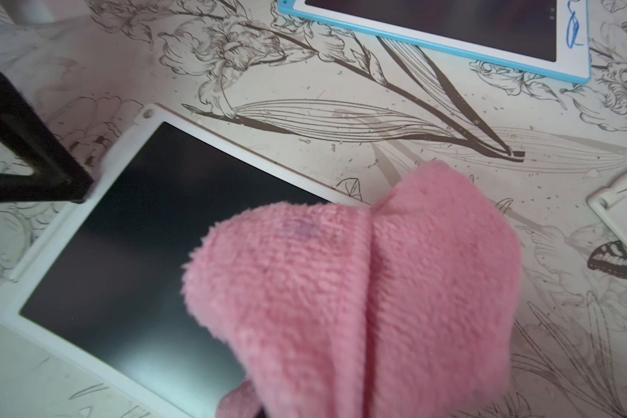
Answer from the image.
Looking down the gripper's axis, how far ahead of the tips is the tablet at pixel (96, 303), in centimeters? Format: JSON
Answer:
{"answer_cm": 5}
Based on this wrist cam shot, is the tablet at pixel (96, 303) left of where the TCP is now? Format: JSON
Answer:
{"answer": true}
